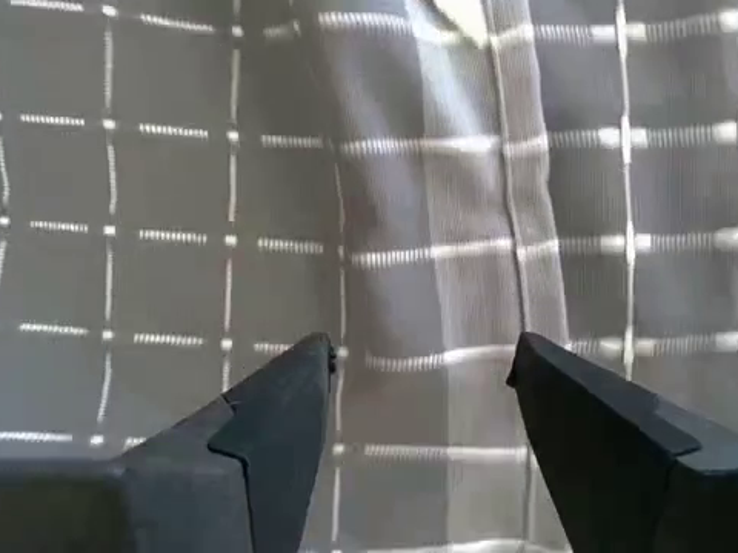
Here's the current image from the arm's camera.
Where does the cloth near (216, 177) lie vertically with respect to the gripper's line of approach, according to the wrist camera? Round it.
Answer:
3 cm up
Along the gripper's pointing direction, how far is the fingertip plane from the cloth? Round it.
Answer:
6 cm
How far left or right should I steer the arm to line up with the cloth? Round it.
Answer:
7 cm left
